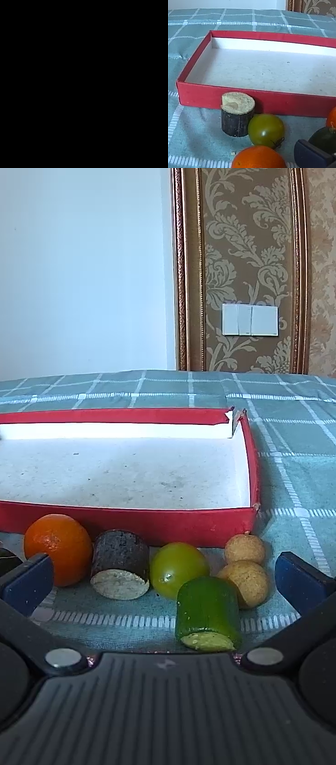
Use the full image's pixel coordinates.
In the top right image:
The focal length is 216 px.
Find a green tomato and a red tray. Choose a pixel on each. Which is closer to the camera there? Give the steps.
Green tomato: pixel (266, 130), depth ~ 18.4 cm
Red tray: pixel (287, 102), depth ~ 22.2 cm
Compare the depths: 18.4 < 22.2
Closer: green tomato
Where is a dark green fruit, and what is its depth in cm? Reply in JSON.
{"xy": [325, 140], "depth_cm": 16.5}
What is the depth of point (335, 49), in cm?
35.7
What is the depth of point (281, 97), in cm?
21.8
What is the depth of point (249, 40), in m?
0.377
